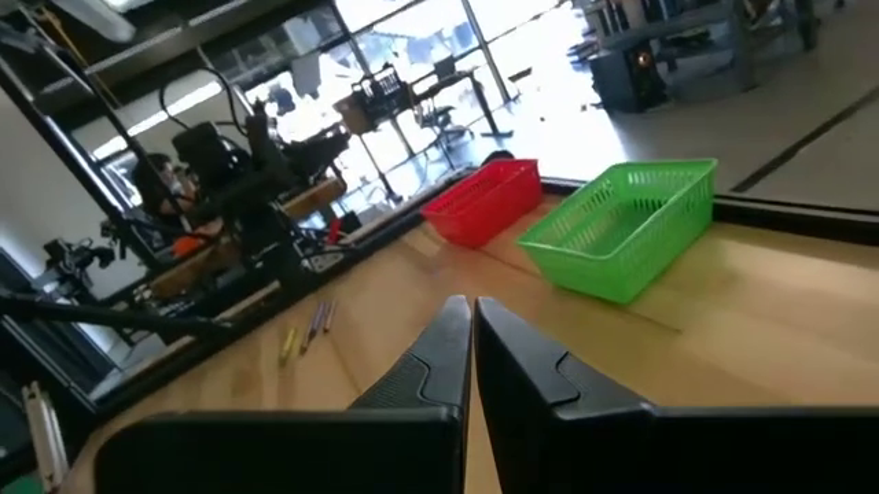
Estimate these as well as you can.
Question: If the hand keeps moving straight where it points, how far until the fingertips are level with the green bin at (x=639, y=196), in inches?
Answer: It's 13.5 in.

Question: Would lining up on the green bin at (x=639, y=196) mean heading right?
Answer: yes

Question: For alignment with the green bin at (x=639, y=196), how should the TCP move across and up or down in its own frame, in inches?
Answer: It's 7.6 in to the right and 2.2 in down.

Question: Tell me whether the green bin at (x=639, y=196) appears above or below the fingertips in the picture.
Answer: The green bin at (x=639, y=196) appears above the fingertips in the picture.

